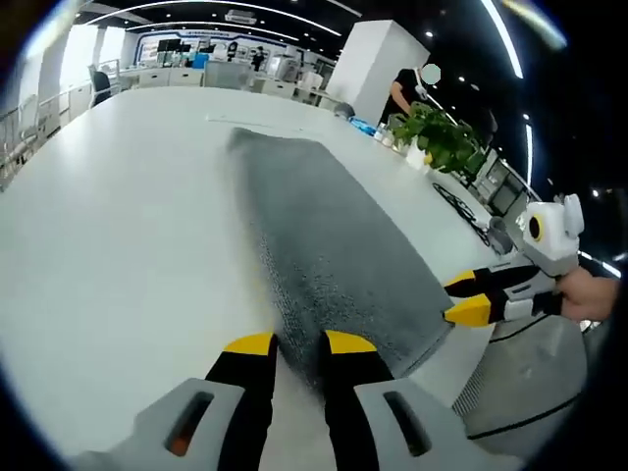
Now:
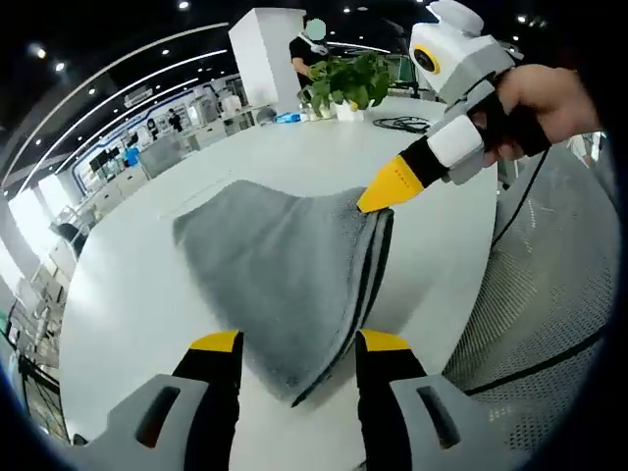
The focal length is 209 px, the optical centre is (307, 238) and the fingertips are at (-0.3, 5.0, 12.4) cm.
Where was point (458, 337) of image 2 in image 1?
[449, 405]
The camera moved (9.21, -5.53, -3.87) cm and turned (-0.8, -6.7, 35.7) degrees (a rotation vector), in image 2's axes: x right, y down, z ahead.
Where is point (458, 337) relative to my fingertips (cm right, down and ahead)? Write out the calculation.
Same point in image 1: (449, 405)
Lens distortion: too large to triangulate
Depth ≈ 13.4 cm
Right of the camera ≈ 13.6 cm
Down from the camera ≈ 8.8 cm
From the fingertips = (right, down, depth) − fingertips = (13.6, 8.8, 13.4) − (-0.3, 5.0, 12.4) = (13.9, 3.8, 1.0) cm
If I closed now, would that point be between the fingertips? no
